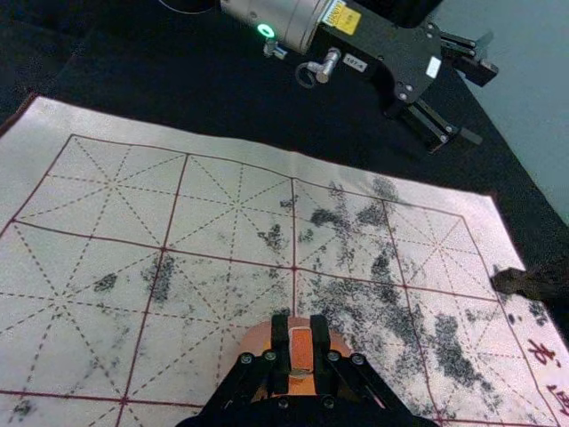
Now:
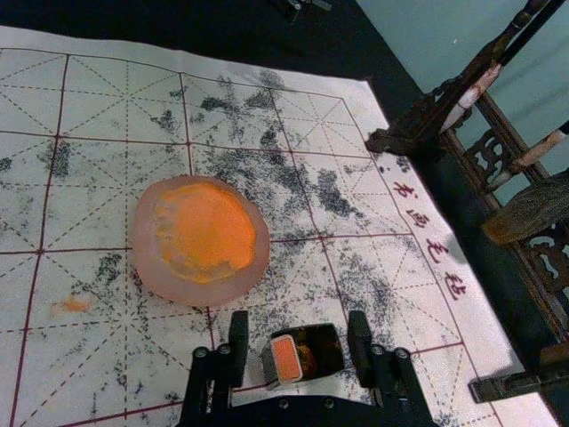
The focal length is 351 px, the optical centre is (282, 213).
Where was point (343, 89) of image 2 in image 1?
[464, 205]
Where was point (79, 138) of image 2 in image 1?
[184, 252]
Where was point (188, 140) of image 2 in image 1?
[294, 265]
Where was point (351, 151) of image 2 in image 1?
[474, 290]
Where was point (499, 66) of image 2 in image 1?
out of view
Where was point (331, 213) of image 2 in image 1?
[451, 381]
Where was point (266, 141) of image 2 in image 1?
[377, 270]
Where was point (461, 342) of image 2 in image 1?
out of view
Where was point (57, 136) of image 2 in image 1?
[163, 249]
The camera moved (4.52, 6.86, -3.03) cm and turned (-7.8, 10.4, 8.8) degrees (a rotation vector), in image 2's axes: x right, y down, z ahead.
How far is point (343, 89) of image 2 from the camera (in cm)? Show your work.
In image 1: (464, 205)
Lens distortion: small
With the camera's turn undone = (464, 205) rotated by (7.8, -10.4, -8.8) degrees = (385, 137)
Shift in y = 137 - 89 = 48 px
Pixels from centre = 137 - 213 = -76 px
Depth = (focal length * move down - pixels from centre * move ahead) / shift = (351 * 6.86 - (-76) * (-3.03)) / 48 = (2407.86 - 230.28) / 48 = 2177.58 / 48 = 45.4 cm
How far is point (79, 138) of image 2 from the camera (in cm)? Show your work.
In image 1: (184, 252)
Lens distortion: small
With the camera's turn undone = (184, 252) rotated by (7.8, -10.4, -8.8) degrees = (116, 226)
Shift in y = 226 - 138 = 88 px
Pixels from centre = 226 - 213 = 13 px
Depth = (focal length * move down - pixels from centre * move ahead) / shift = (351 * 6.86 - 13 * (-3.03)) / 88 = (2407.86 - (-39.39)) / 88 = 2447.25 / 88 = 27.8 cm
